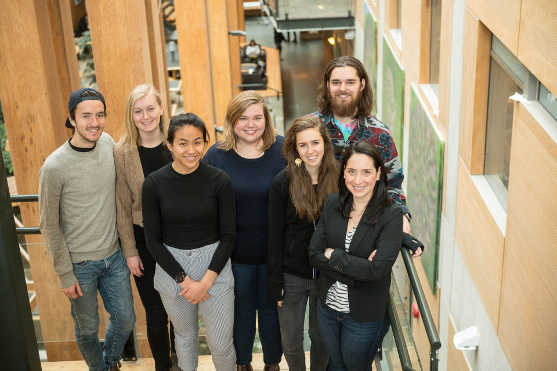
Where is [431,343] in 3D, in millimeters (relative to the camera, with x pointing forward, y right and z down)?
(2527, 644, 663)

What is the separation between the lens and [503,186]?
14.7 feet

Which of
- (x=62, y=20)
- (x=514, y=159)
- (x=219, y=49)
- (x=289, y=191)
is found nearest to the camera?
(x=289, y=191)

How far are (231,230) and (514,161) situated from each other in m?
1.93

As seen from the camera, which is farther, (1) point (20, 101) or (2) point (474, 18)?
(1) point (20, 101)

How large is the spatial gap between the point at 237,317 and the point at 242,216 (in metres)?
0.67

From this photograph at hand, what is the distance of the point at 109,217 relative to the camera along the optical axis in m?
3.50

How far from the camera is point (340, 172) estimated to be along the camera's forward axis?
10.3 feet

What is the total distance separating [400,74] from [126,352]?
18.4 ft

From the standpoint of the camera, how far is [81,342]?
3.77 m

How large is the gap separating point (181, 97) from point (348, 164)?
17.1 m

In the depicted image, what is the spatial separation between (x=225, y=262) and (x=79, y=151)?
1028 millimetres

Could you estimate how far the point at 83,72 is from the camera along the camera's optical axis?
1944 centimetres

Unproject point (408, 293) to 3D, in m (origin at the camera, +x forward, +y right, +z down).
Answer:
(3.21, 0.69, 0.58)

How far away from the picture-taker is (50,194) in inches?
129

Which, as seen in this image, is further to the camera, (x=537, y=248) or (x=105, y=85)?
(x=105, y=85)

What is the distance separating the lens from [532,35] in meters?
3.37

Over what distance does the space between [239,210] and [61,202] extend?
995 mm

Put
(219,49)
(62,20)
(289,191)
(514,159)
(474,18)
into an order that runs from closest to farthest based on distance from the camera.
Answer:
(289,191)
(514,159)
(474,18)
(62,20)
(219,49)

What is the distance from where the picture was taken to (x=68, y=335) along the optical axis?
4488mm

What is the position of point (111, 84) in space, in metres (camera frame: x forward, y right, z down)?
(5.75, -1.59, -0.97)

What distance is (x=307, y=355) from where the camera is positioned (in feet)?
14.1

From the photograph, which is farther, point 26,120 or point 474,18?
point 26,120
